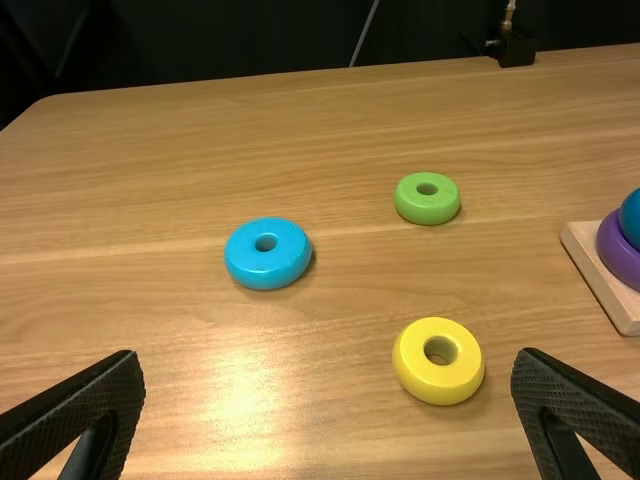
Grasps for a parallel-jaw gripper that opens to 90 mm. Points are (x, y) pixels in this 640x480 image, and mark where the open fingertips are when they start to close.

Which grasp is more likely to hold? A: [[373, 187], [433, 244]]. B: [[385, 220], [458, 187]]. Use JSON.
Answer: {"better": "B", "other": "slips"}

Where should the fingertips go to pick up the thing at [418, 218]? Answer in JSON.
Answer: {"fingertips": [[381, 199], [472, 209]]}

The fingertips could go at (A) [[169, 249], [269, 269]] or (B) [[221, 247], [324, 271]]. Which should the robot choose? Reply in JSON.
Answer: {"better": "B", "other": "finger_hits_object"}

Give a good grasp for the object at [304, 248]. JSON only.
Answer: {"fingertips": [[213, 273], [323, 246]]}

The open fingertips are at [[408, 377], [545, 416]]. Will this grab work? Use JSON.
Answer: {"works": false, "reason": "finger_hits_object"}

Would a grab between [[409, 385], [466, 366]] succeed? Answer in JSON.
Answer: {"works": false, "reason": "too_narrow"}

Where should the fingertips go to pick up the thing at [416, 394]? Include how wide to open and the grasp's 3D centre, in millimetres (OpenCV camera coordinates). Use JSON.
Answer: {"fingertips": [[376, 349], [500, 390]], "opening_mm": 69, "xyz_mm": [62, 73, 217]}

